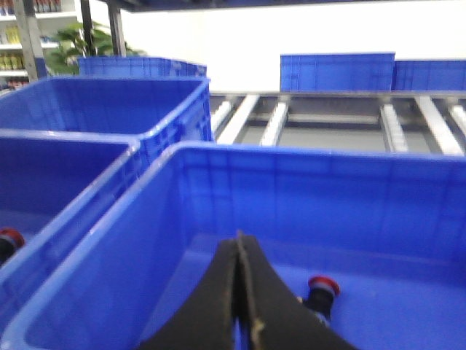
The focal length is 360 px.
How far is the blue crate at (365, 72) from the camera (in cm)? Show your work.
True size ~ 41.9 cm
Edges: (280, 72), (392, 72)
Size in the image = 392 - 280 = 112 px
Depth = focal length * true size / size in the image = 360 * 41.9 / 112 = 134.7 cm
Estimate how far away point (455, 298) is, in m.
0.43
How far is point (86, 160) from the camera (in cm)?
55.5
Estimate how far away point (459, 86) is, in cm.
160.0
